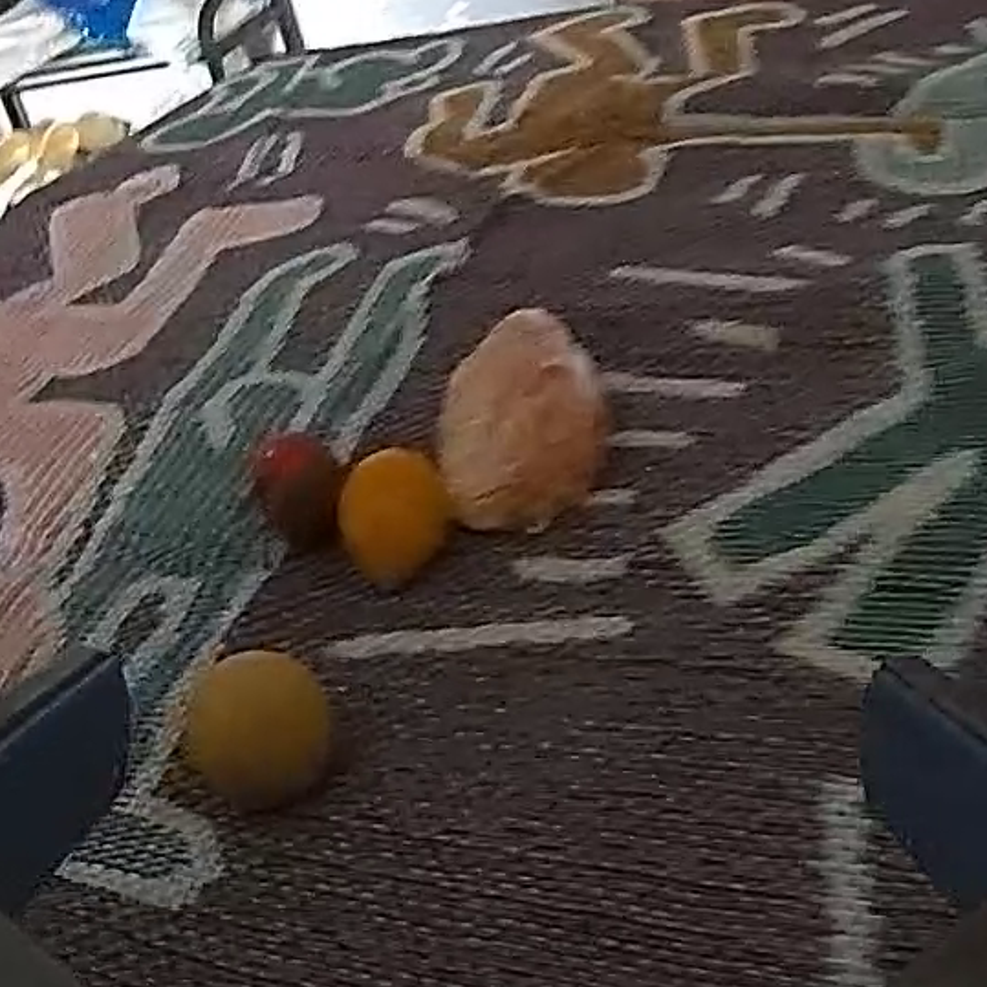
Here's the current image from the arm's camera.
[request] Which is further into the scene, the small orange at column 390, row 517 or the yellow round fruit at column 259, row 722? Answer in a sentence.
[reply] The small orange is farther.
[request] How far should the jaws open to grab the small orange at column 390, row 517? Tell me briefly.
[reply] About 2.5 centimeters across.
[request] How far apart, point to point, are the small orange at column 390, row 517 and the small red fruit at column 299, row 475? Tell me briefly.
[reply] Around 2.5 centimeters, point to point.
